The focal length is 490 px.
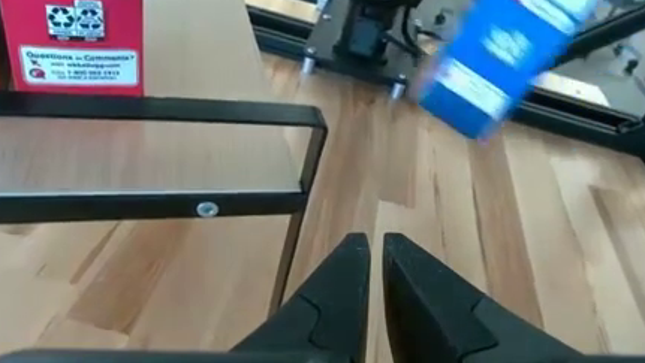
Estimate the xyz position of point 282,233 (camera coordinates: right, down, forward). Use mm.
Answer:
(-30, 39, 363)

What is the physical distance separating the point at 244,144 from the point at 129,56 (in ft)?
0.175

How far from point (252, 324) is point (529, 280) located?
0.221 metres

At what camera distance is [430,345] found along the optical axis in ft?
0.235

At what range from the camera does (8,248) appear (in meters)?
0.306

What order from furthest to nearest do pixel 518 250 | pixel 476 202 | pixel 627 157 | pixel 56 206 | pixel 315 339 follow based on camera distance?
pixel 627 157
pixel 476 202
pixel 518 250
pixel 56 206
pixel 315 339

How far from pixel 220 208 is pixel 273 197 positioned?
0.019 metres

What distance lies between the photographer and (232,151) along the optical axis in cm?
18.9

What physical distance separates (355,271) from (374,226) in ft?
1.011

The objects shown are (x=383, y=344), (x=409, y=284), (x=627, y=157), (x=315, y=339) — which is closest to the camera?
(x=315, y=339)

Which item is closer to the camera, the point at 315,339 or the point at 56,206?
the point at 315,339

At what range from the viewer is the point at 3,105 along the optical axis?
0.434ft

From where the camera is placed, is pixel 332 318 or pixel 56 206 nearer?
pixel 332 318

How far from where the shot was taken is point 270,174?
0.184 m

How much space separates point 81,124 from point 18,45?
0.033 metres

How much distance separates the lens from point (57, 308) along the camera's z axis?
0.283m

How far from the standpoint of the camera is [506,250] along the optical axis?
1.309 feet

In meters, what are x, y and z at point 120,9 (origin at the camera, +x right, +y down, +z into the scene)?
(-0.070, -0.060, 0.168)

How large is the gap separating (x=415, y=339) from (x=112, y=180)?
0.124 meters

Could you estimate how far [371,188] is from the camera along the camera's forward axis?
422mm

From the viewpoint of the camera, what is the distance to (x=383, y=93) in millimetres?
554

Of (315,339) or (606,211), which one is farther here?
(606,211)

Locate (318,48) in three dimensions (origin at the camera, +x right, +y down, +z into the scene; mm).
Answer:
(-5, -154, 559)
